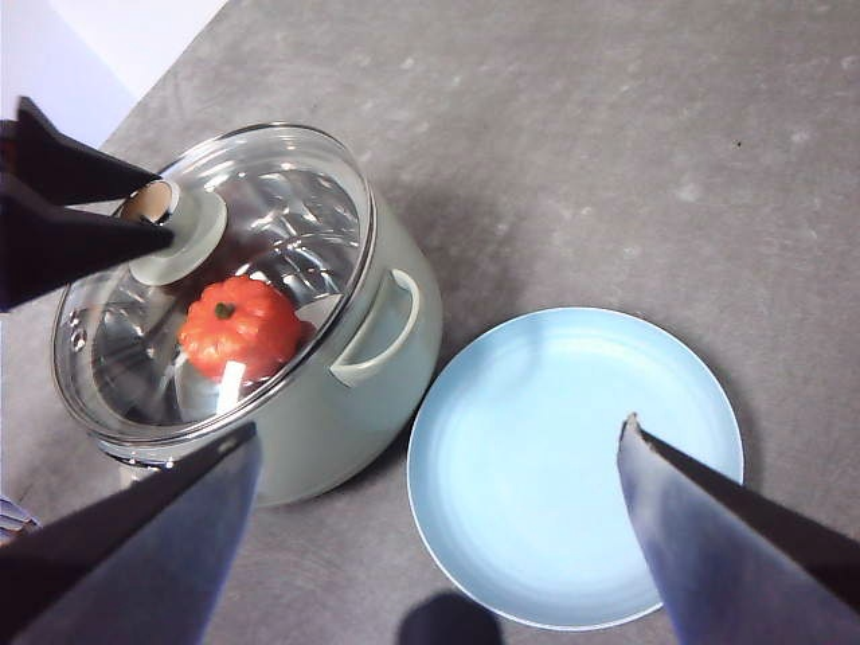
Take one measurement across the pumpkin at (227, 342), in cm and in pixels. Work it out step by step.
Real size: about 7.5 cm
Opposite edges: (199, 371), (279, 292)
Apparent size = sqrt((279 - 199)^2 + (371 - 292)^2) = 112 px
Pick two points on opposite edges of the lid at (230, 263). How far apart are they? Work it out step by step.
Real size: about 23.3 cm
Opposite edges: (78, 416), (345, 149)
Apparent size = sqrt((345 - 78)^2 + (416 - 149)^2) = 378 px
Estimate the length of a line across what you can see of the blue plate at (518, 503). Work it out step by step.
Real size: about 19.8 cm
Opposite edges: (478, 601), (654, 326)
Apparent size = sqrt((654 - 478)^2 + (601 - 326)^2) = 326 px
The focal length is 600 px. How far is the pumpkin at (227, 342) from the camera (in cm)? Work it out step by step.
Depth = focal length * real size / apparent size = 600 * 7.5 / 112 = 40.2 cm
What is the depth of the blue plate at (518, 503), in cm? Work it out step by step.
Depth = focal length * real size / apparent size = 600 * 19.8 / 326 = 36.4 cm
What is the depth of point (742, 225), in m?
0.428
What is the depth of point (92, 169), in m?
0.353
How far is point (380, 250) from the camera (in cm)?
36.0
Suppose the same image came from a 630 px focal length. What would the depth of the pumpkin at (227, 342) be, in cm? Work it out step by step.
Depth = focal length * real size / apparent size = 630 * 7.5 / 112 = 42.2 cm
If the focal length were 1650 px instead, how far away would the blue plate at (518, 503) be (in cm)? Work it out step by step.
Depth = focal length * real size / apparent size = 1650 * 19.8 / 326 = 100.2 cm
